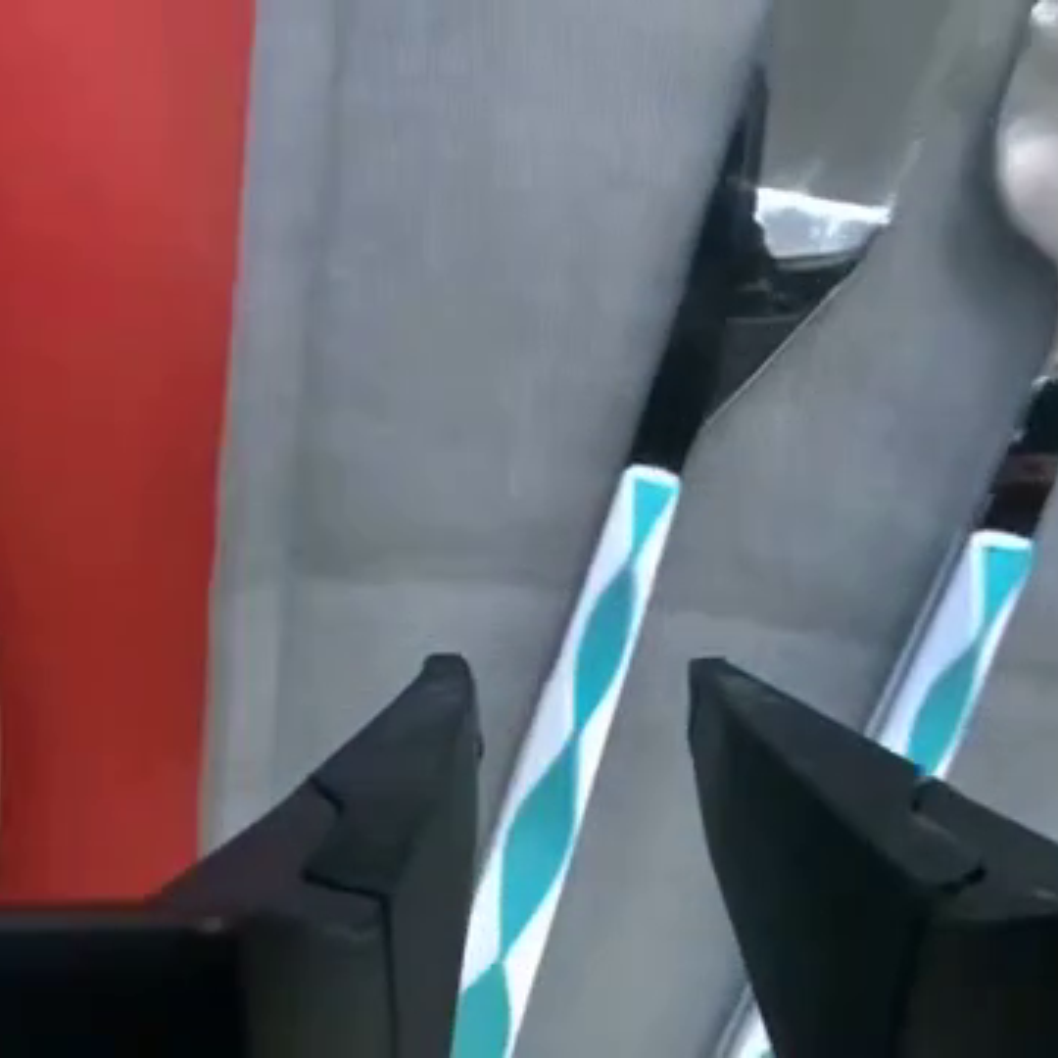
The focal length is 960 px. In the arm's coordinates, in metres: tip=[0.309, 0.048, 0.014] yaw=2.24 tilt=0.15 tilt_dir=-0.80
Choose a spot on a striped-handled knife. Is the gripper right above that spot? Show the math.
Striped-handled knife: at (612, 589)
Where the gripper would land: (605, 656)
Offset right in the picture ≈ 0.001 m
Offset up in the picture ≈ 0.008 m
Picture right, in the arm's axes = (cos(yaw), sin(yaw)) = (cos(2.24), sin(2.24)) = (-0.620, 0.784)
Picture up, in the arm's axes = (-sin(yaw), cos(yaw)) = (-0.784, -0.620)
Move = offset right × picture right + offset up × picture up = 0.001 × (-0.620, 0.784) + 0.008 × (-0.784, -0.620) = (-0.007, -0.004) m
Target = tip + move = (0.309, 0.048) + (-0.007, -0.004) = (0.302, 0.044) m
Distance to move = √((-0.007)² + (-0.004)²) = 0.008 m
Lined up (within 0.02 m)? 0.008 < 0.02, so yes
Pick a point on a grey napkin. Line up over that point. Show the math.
Grey napkin: at (404, 351)
Where the gripper would land: (605, 656)
Offset right in the picture ≈ -0.024 m
Offset up in the picture ≈ 0.036 m
Picture right, in the arm's axes = (cos(yaw), sin(yaw)) = (cos(2.24), sin(2.24)) = (-0.620, 0.784)
Picture up, in the arm's axes = (-sin(yaw), cos(yaw)) = (-0.784, -0.620)
Move = offset right × picture right + offset up × picture up = -0.024 × (-0.620, 0.784) + 0.036 × (-0.784, -0.620) = (-0.013, -0.041) m
Target = tip + move = (0.309, 0.048) + (-0.013, -0.041) = (0.296, 0.007) m
Distance to move = √((-0.013)² + (-0.041)²) = 0.043 m
Lined up before moving (within 0.02 m)? 0.043 ≥ 0.02, so no
